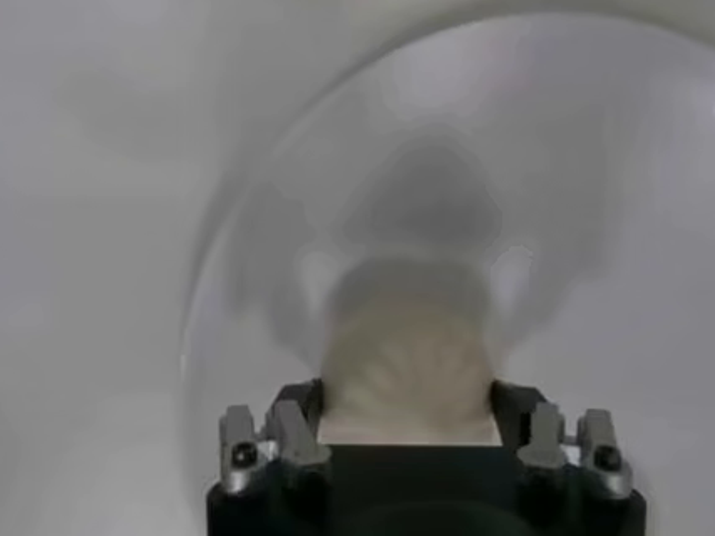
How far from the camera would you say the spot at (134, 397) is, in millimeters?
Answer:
247 mm, roughly.
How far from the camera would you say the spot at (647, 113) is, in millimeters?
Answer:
229 mm, roughly.
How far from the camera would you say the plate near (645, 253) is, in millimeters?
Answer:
244 mm, roughly.
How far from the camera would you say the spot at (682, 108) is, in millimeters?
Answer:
227 mm, roughly.
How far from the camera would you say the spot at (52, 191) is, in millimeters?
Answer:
242 mm, roughly.
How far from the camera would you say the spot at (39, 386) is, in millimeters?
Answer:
246 mm, roughly.
